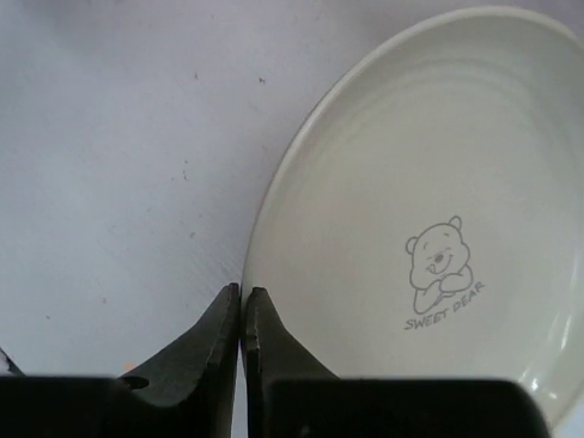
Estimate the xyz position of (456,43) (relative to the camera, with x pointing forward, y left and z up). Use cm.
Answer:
(15.9, -5.3, 5.7)

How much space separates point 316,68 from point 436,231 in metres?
0.123

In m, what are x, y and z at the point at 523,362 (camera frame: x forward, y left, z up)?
(0.212, -0.104, -0.064)

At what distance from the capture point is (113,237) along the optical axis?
0.266m

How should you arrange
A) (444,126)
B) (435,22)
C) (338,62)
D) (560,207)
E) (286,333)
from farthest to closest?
1. (338,62)
2. (560,207)
3. (444,126)
4. (435,22)
5. (286,333)

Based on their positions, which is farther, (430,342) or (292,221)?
(430,342)

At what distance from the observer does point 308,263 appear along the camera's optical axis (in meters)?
0.159

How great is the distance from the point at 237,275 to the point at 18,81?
0.179m

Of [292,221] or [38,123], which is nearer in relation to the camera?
[292,221]

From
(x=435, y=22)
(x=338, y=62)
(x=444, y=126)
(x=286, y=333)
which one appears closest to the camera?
(x=286, y=333)

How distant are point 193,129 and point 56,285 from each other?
0.401 feet

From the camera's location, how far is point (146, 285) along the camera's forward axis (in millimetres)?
262

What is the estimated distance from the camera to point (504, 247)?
19.8 cm

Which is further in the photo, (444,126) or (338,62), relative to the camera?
(338,62)

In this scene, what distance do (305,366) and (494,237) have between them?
138 millimetres

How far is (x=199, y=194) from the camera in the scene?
10.31 inches

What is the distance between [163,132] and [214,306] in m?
0.171

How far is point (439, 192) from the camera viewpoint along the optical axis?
0.586 feet

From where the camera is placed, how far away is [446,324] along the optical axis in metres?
0.193

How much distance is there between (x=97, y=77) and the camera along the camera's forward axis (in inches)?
10.73

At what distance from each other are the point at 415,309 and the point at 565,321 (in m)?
0.083

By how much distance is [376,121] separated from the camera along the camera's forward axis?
0.160 m

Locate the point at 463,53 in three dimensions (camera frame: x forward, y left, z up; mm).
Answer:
(162, -57, 55)
